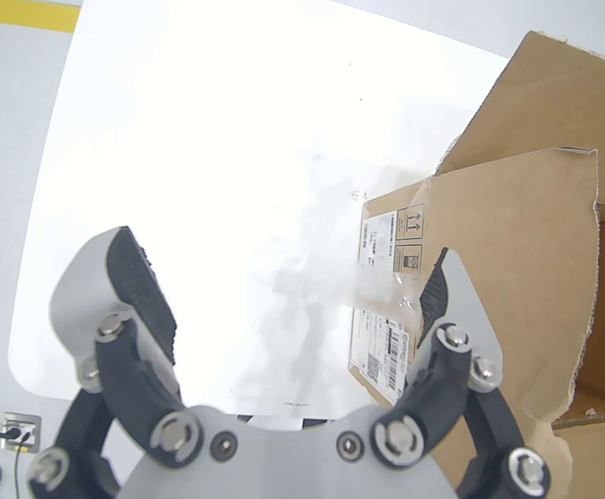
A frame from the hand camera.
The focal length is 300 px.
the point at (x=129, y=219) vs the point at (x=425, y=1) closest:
The point at (x=129, y=219)
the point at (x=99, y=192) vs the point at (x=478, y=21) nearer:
The point at (x=99, y=192)
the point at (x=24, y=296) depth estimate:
33.6 centimeters
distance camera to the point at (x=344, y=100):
41.9 centimeters
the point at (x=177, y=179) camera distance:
37.3 centimeters
